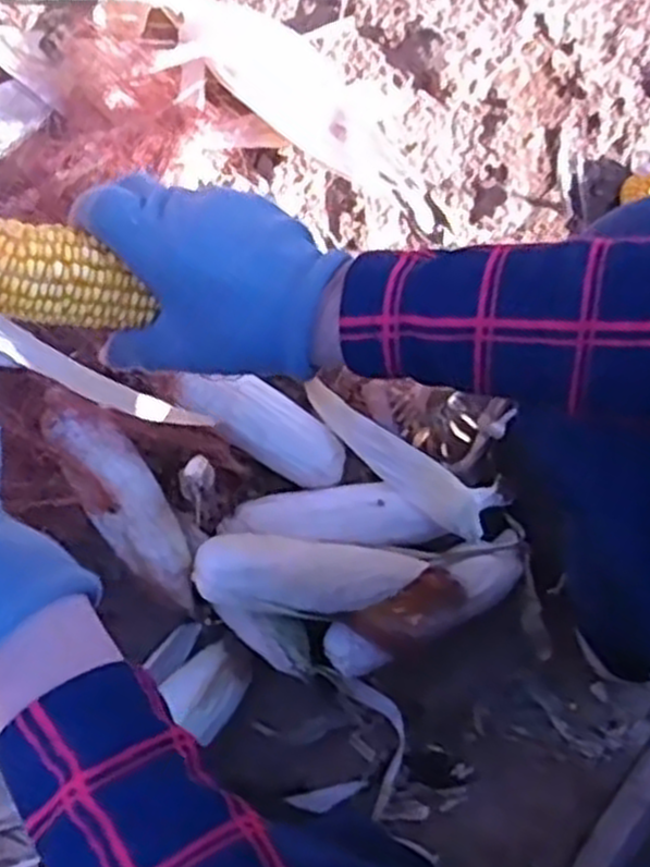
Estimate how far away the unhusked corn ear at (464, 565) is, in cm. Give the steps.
Endpoints: (325, 655), (524, 544)
True span: about 18.2 cm
Span in the image = sqrt((524 - 325)^2 + (655 - 544)^2) = 228 px
Focal length: about 870 px
Depth = focal length * true span / span in the image = 870 * 18.2 / 228 = 69.4 cm
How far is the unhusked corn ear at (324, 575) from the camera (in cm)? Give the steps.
Endpoints: (194, 556), (411, 583)
True span: about 17.0 cm
Span in the image = sqrt((411 - 194)^2 + (583 - 556)^2) = 219 px
Depth = focal length * true span / span in the image = 870 * 17.0 / 219 = 67.5 cm
